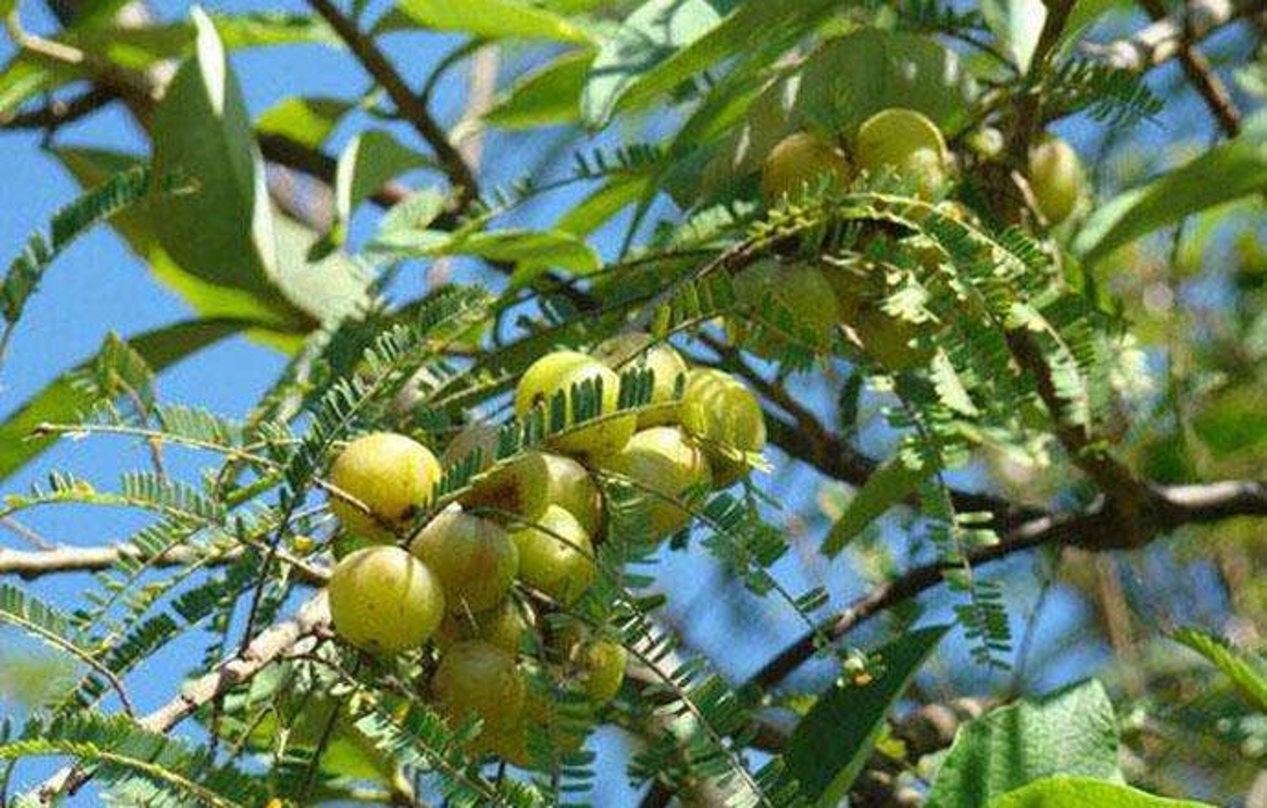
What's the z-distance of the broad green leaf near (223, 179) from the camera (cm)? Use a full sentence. The estimated depth of the broad green leaf near (223, 179) from the camera is 105.8 cm.
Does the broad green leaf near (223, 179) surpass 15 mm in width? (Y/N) Y
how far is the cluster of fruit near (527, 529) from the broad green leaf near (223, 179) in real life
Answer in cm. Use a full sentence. From the broad green leaf near (223, 179) to the cluster of fruit near (527, 529) it is 31.1 cm.
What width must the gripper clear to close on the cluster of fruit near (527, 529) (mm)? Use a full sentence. The width across the cluster of fruit near (527, 529) works out to 104 mm.
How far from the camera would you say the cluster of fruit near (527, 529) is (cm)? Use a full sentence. Seen from the camera, the cluster of fruit near (527, 529) lies at a depth of 78.3 cm.
